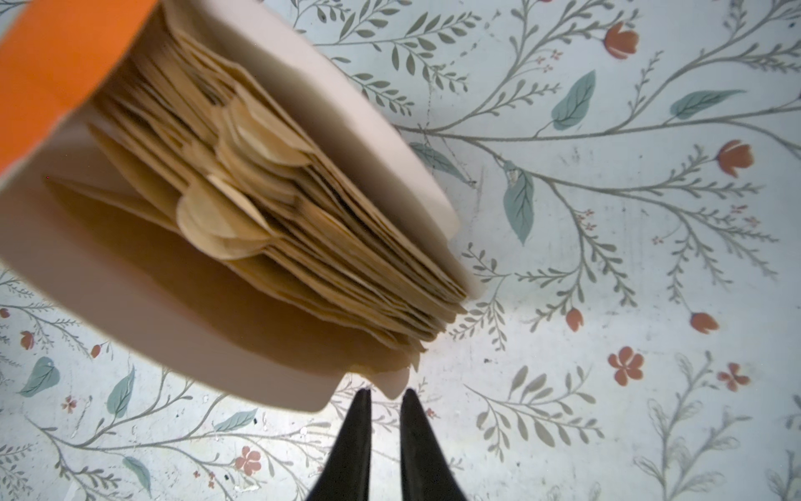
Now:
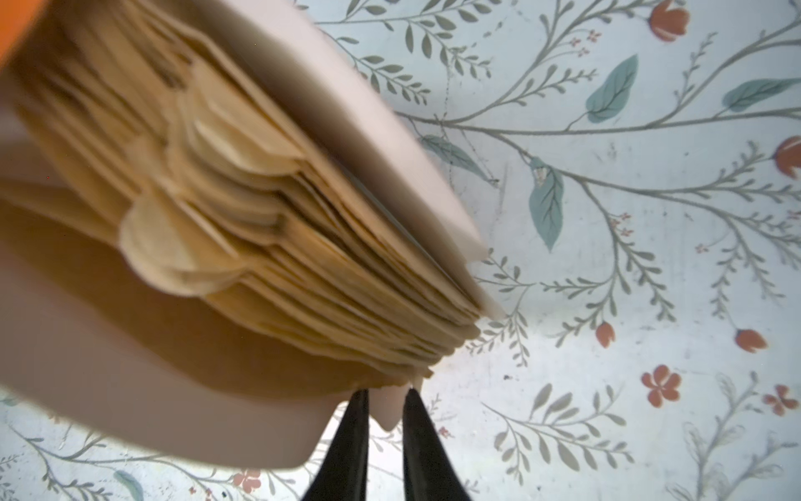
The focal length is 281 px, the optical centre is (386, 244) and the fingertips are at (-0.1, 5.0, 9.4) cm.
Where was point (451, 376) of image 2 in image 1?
[436, 361]
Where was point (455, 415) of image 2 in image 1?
[440, 397]
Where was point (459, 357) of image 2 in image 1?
[443, 343]
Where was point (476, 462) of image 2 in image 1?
[460, 441]
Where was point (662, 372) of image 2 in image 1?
[626, 353]
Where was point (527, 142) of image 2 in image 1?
[501, 148]
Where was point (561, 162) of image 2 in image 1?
[531, 165]
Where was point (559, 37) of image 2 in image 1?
[526, 56]
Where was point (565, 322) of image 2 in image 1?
[538, 308]
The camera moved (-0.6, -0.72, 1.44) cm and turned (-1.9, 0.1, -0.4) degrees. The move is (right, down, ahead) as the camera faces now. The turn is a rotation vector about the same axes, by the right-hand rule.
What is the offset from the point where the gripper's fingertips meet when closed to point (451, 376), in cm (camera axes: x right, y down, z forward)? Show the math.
Same point in image 1: (436, 361)
Lens distortion: small
With the camera's turn undone = (436, 361) rotated by (1.9, -0.1, 0.4) degrees = (434, 351)
Disparity in y = 351 − 376 = -25 px
Pixels from centre = 351 − 244 = 107 px
Depth = (focal length × move down − pixels from centre × move ahead) ÷ disparity = (281 × (-0.72) − 107 × 1.44) ÷ (-25) = (-202.32 − 154.08) ÷ (-25) = -356.4 ÷ (-25) = 14.3 cm
Right of the camera ≈ 3.3 cm
Down from the camera ≈ 6.3 cm
Offset = (right, down, depth) − fingertips = (3.3, 6.3, 14.3) − (-0.1, 5.0, 9.4) = (3.4, 1.3, 4.9) cm
Would the fingertips close on that exact spot? no
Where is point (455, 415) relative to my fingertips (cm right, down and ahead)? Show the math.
Same point in image 1: (440, 397)
Lens distortion: small
With the camera's turn undone = (440, 397) rotated by (1.9, -0.1, 0.4) degrees = (438, 385)
Disparity in y = 385 − 415 = -30 px
Pixels from centre = 385 − 244 = 141 px
Depth = (focal length × move down − pixels from centre × move ahead) ÷ disparity = (281 × (-0.72) − 141 × 1.44) ÷ (-30) = (-202.32 − 203.04) ÷ (-30) = -405.36 ÷ (-30) = 13.5 cm
Right of the camera ≈ 3.3 cm
Down from the camera ≈ 7.7 cm
Offset = (right, down, depth) − fingertips = (3.3, 7.7, 13.5) − (-0.1, 5.0, 9.4) = (3.4, 2.7, 4.1) cm
Would the fingertips close on that exact spot? no
